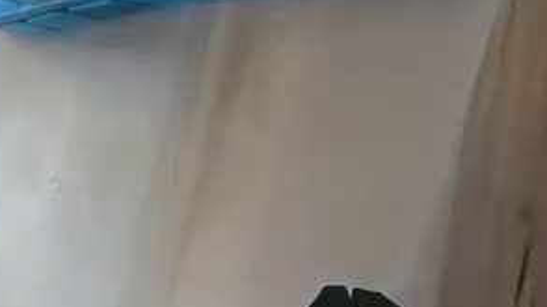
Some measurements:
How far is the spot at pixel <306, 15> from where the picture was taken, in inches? 5.8
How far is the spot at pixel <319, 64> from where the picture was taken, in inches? 5.6
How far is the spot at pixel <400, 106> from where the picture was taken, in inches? 5.0
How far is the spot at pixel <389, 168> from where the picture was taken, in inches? 5.0
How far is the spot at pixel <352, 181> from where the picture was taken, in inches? 5.2
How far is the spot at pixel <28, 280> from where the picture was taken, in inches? 8.2
